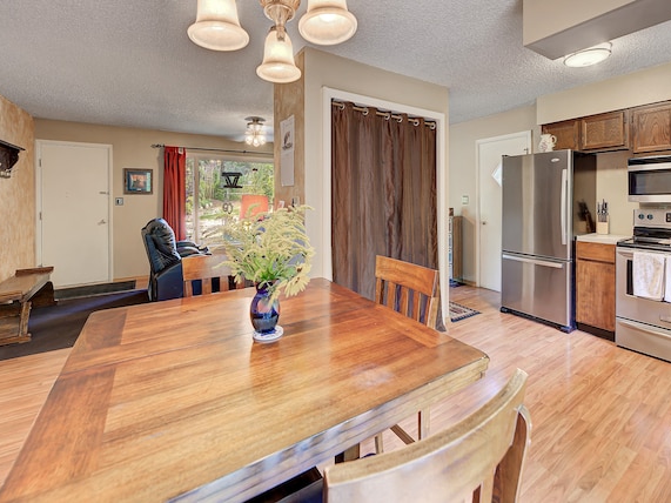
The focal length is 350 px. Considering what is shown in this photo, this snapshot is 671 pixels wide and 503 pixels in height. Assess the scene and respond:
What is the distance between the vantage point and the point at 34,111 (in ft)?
15.4

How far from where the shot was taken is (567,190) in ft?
10.5

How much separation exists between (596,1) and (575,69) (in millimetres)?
1592

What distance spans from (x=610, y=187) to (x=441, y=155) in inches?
70.4

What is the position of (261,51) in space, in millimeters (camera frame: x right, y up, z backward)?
(-598, 1632, -2843)

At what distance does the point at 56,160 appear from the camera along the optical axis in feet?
17.1

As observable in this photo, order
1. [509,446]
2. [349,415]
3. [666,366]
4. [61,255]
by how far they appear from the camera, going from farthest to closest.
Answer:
[61,255]
[666,366]
[349,415]
[509,446]

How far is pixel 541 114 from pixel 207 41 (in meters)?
3.76

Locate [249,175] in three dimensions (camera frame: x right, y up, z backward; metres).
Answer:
(-1.59, 1.42, -6.53)

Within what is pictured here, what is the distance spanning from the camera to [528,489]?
147cm

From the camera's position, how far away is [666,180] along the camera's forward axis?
112 inches

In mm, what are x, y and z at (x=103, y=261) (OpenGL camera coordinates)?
(-3618, -157, -5565)

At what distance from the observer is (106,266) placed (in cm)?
559

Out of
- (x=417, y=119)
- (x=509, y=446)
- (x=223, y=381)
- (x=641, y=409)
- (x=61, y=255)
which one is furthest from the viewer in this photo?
(x=61, y=255)

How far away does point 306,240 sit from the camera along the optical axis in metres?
1.19

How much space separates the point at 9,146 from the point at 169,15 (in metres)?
2.72

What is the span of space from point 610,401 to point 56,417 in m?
2.74

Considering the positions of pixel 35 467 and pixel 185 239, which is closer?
pixel 35 467

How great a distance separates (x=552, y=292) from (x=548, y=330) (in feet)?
1.27

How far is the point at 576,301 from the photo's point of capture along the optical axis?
327 cm

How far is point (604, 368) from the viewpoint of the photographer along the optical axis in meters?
2.52

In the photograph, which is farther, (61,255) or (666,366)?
(61,255)

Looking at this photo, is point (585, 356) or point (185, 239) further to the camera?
point (185, 239)
